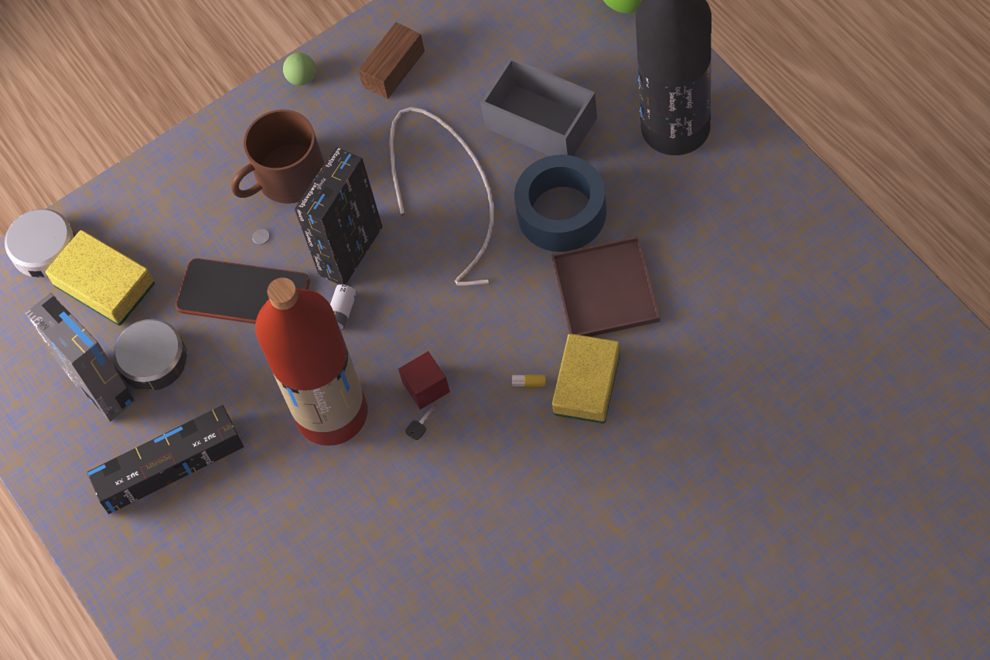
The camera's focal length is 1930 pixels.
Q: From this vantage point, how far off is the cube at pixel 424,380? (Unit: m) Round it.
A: 2.3 m.
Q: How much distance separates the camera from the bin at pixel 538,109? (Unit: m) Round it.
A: 2.5 m.
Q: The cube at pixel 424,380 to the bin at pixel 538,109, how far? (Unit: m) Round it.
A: 0.4 m.
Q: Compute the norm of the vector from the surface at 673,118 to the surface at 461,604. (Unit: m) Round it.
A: 0.6 m.
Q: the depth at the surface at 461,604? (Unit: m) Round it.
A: 2.2 m.
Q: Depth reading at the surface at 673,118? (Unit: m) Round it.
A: 2.3 m.
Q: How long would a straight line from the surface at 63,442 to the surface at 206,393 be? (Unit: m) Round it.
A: 0.2 m.
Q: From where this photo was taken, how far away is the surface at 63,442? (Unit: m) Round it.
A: 2.3 m.
